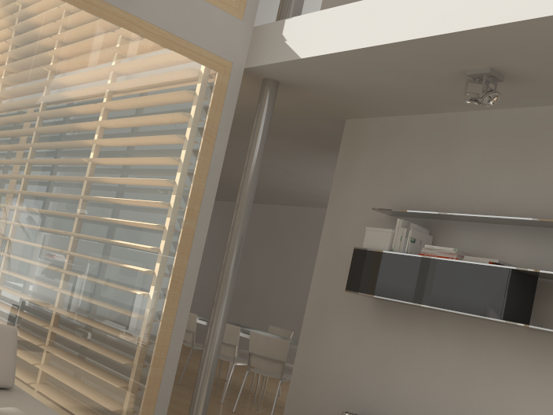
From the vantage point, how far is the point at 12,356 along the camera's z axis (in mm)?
3037

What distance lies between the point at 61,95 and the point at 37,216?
0.71m

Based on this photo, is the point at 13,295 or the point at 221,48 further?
the point at 221,48

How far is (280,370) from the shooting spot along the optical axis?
669 centimetres

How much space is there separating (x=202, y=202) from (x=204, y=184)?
122mm

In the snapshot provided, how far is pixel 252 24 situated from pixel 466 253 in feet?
6.97

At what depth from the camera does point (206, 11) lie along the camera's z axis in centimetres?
463

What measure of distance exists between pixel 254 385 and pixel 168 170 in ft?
17.0

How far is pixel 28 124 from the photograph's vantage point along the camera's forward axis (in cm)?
390

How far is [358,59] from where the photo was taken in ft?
13.8

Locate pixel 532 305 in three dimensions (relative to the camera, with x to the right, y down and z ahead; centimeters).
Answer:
(149, 57, 403)

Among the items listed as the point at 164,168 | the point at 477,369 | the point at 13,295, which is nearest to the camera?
the point at 13,295

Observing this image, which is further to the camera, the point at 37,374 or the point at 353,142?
the point at 353,142

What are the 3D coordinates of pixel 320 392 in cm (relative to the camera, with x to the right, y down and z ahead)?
(32, 136, 508)

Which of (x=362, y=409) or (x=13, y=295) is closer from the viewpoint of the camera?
(x=13, y=295)

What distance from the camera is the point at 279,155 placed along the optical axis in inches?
299

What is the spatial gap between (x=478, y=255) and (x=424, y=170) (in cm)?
77

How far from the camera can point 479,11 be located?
3.45 meters

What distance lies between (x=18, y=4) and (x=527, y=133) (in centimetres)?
307

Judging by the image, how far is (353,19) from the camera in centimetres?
413

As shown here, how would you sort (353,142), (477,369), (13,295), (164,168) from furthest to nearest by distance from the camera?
1. (353,142)
2. (164,168)
3. (477,369)
4. (13,295)

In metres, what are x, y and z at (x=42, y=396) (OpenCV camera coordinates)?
(-1.37, 1.10, 4.01)

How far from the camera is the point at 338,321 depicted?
5118 millimetres
